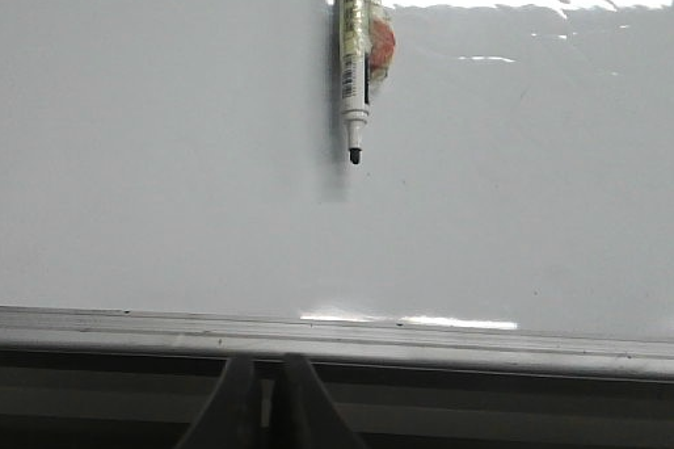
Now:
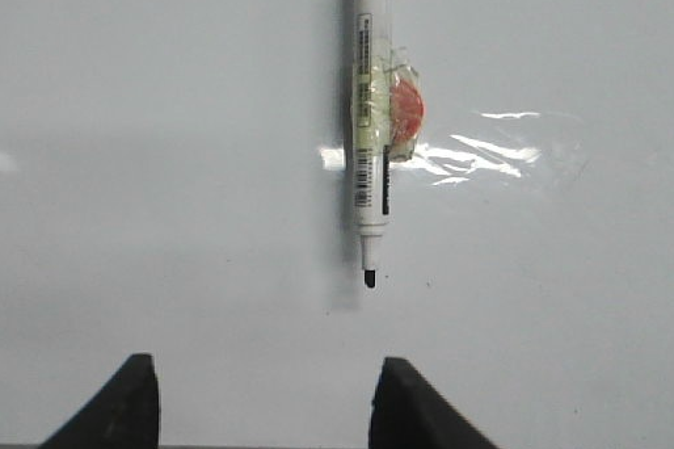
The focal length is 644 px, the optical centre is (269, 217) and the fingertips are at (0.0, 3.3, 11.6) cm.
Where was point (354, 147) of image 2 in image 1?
[341, 57]
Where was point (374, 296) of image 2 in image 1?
[359, 189]
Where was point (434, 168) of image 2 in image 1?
[406, 91]
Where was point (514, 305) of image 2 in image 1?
[476, 201]
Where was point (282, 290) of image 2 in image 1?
[280, 182]
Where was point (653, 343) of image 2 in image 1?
[595, 235]
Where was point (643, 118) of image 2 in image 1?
[566, 61]
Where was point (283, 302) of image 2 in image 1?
[282, 192]
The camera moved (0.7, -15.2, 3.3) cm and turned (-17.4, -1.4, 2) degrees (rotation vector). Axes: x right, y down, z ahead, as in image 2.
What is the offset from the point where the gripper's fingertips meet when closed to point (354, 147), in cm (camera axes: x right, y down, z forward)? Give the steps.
Match in image 1: (341, 57)
Lens distortion: small
With the camera's turn undone = (341, 57) rotated by (17.4, 1.4, -2) degrees = (358, -180)
Shift in y = -180 − 147 = -327 px
Pixels from centre = -180 − 217 = -397 px
Depth = (focal length × move down − pixels from centre × move ahead) / shift = (644 × (-15.2) − (-397) × 3.3) / (-327) = (-9788.8 − (-1310.1)) / (-327) = -8478.7 / (-327) = 25.9 cm
Right of the camera = (x − centre x) × depth / focal length = (354 − 269) × 25.9 / 644 = 3.4 cm
Down from the camera = (y − centre y) × depth / focal length = (147 − 217) × 25.9 / 644 = -2.8 cm
Offset = (right, down, depth) − fingertips = (3.4, -2.8, 25.9) − (0.0, 3.3, 11.6) = (3.4, -6.1, 14.3) cm
Between the fingers? no
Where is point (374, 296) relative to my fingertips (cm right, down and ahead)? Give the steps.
Match in image 1: (359, 189)
Lens distortion: small
With the camera's turn undone = (359, 189) rotated by (17.4, 1.4, -2) degrees = (377, -20)
Shift in y = -20 − 296 = -316 px
Pixels from centre = -20 − 217 = -237 px
Depth = (focal length × move down − pixels from centre × move ahead) / shift = (644 × (-15.2) − (-237) × 3.3) / (-316) = (-9788.8 − (-782.1)) / (-316) = -9006.7 / (-316) = 28.5 cm
Right of the camera = (x − centre x) × depth / focal length = (374 − 269) × 28.5 / 644 = 4.6 cm
Down from the camera = (y − centre y) × depth / focal length = (296 − 217) × 28.5 / 644 = 3.5 cm
Offset = (right, down, depth) − fingertips = (4.6, 3.5, 28.5) − (0.0, 3.3, 11.6) = (4.6, 0.2, 16.9) cm
Between the fingers? no
